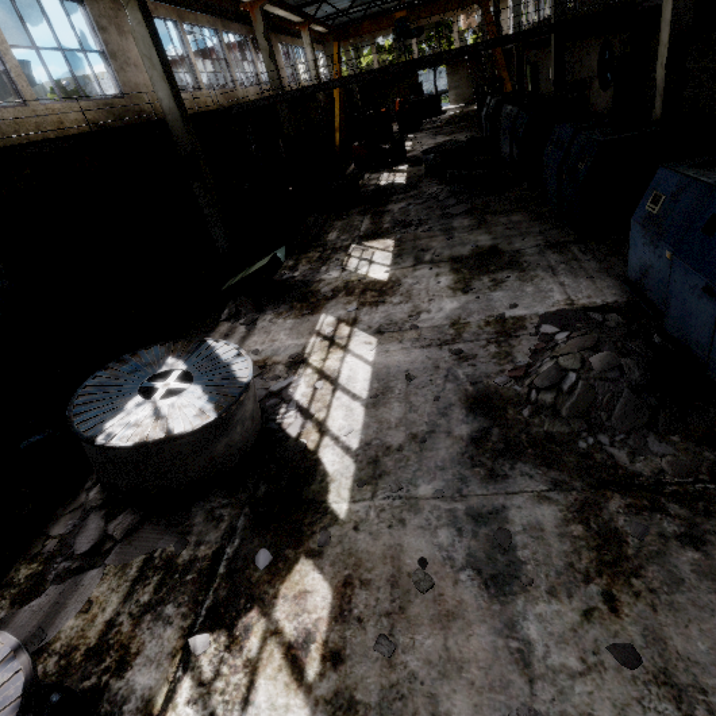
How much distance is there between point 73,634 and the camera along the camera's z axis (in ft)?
13.4

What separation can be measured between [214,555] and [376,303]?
5.22 metres

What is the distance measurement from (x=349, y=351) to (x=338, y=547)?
3.42 meters

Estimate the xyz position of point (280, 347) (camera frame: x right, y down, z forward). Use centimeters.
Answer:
(-137, -21, 768)

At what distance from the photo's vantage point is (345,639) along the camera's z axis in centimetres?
352

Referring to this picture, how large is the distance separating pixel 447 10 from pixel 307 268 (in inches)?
919

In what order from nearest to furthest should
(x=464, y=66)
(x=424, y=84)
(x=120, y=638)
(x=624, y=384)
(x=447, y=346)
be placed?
(x=120, y=638) < (x=624, y=384) < (x=447, y=346) < (x=464, y=66) < (x=424, y=84)

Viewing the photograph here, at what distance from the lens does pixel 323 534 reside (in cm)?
430

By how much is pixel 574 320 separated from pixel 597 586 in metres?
3.97

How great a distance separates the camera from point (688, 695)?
2784mm

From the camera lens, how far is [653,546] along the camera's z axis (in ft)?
11.6

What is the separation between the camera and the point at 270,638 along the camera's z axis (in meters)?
3.66

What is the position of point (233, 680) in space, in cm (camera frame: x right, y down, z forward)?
(-94, 242, 347)

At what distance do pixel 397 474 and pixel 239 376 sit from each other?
225 centimetres

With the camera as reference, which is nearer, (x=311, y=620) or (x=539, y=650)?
(x=539, y=650)

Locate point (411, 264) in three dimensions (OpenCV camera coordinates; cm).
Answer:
(120, -214, 957)

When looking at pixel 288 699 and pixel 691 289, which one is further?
pixel 691 289

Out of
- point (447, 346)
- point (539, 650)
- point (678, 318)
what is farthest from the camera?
point (447, 346)

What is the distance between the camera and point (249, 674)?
3.48 m

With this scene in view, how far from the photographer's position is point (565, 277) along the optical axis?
7473 millimetres

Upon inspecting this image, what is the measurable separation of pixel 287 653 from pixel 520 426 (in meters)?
3.13

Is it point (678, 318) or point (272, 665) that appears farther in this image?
point (678, 318)

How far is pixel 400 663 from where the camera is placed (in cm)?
329
